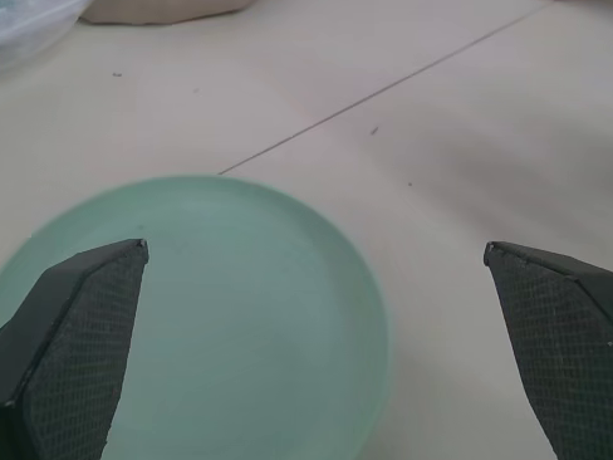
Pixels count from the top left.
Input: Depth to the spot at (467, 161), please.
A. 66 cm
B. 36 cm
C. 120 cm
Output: B
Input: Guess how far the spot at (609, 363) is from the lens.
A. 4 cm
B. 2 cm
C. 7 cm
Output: C
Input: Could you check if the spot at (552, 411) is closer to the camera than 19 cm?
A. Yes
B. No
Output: A
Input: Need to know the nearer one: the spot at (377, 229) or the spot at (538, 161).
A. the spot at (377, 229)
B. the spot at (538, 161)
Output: A
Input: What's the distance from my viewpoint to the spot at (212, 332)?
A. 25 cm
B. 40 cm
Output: A
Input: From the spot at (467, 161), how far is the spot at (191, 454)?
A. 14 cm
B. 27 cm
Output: B
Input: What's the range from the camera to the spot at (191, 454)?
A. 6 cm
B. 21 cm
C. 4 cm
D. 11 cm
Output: B
